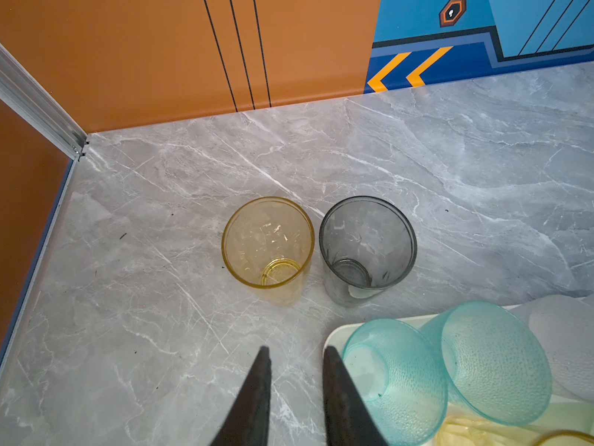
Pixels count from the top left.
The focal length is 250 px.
Is it the case that the point at (x=206, y=286) lies farther from the camera than the point at (x=349, y=409)? (Y/N) Answer: Y.
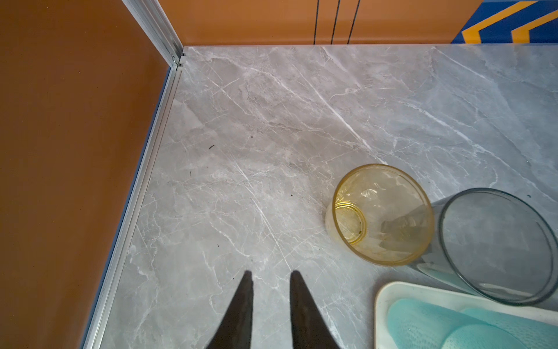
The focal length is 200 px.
Is it the case that the point at (x=456, y=153) lies farther from the camera than the point at (x=204, y=103)? (Y/N) Answer: N.
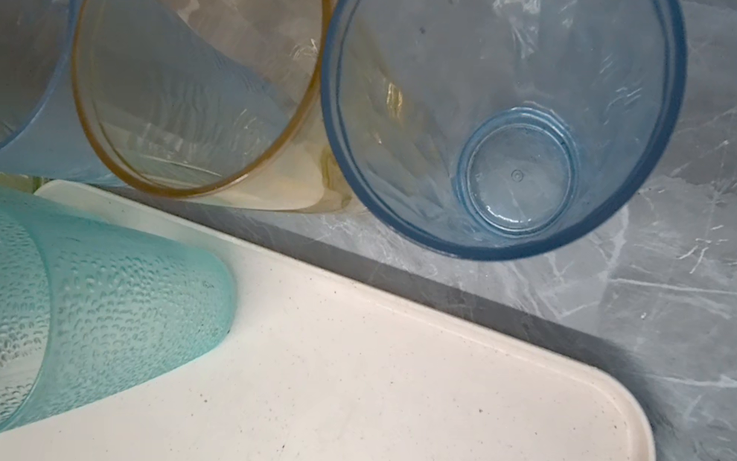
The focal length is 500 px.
Is it the case that the point at (x=176, y=418) lies farther from the camera than the point at (x=719, y=440)? (Y/N) Answer: Y.
